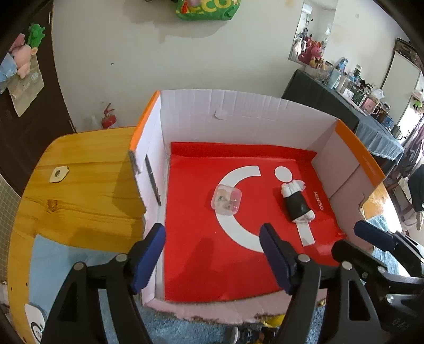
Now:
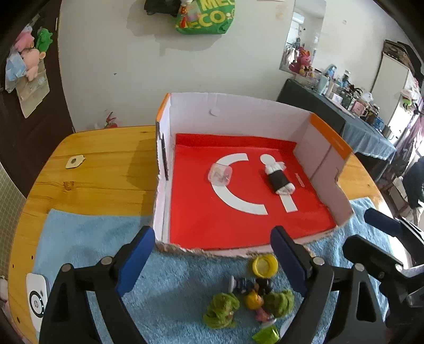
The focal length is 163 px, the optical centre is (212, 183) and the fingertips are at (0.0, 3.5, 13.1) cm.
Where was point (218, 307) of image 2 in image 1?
out of view
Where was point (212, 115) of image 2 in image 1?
[217, 118]
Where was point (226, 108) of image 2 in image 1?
[235, 109]
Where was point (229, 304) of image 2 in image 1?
out of view
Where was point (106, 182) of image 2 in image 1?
[91, 205]
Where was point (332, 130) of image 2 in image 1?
[363, 146]
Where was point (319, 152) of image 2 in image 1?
[344, 169]
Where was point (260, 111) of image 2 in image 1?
[276, 114]
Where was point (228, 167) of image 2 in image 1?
[237, 189]
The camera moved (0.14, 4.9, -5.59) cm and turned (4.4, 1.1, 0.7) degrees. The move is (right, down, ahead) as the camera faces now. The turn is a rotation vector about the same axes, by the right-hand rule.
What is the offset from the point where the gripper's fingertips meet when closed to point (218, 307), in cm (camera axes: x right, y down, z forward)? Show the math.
In image 1: out of view, so can't triangulate
Depth ≈ 12.0 cm
Right of the camera ≈ 0.6 cm
Down from the camera ≈ 11.6 cm
From the fingertips = (right, down, depth) − fingertips = (0.6, 11.6, 12.0) − (0.0, 3.5, 13.1) = (0.6, 8.1, -1.1) cm
If I closed now, would that point be between the fingertips? no
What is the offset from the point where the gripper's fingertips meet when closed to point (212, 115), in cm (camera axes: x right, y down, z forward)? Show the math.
In image 1: (217, 118)
Lens distortion: too large to triangulate
Depth ≈ 26.6 cm
Right of the camera ≈ 0.0 cm
Down from the camera ≈ -11.9 cm
From the fingertips = (right, down, depth) − fingertips = (0.0, -11.9, 26.6) − (0.0, 3.5, 13.1) = (0.0, -15.4, 13.5) cm
If I closed now, would that point be between the fingertips? no
